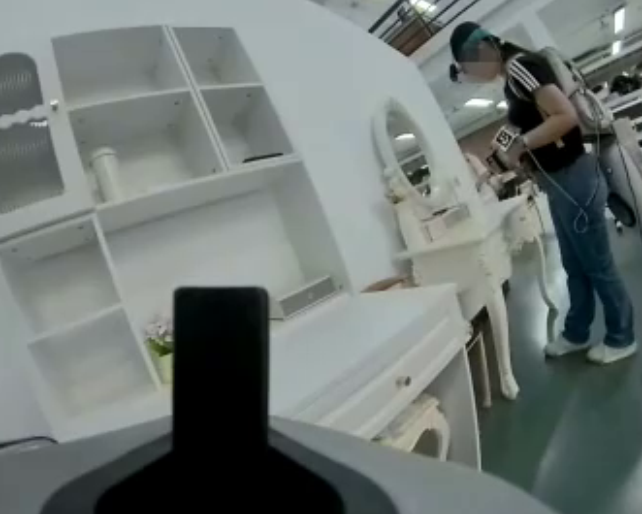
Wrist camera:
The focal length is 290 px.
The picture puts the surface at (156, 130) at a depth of 0.90 m.
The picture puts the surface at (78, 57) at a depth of 0.65 m.
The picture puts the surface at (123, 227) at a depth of 0.81 m.
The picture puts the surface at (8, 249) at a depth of 0.44 m.
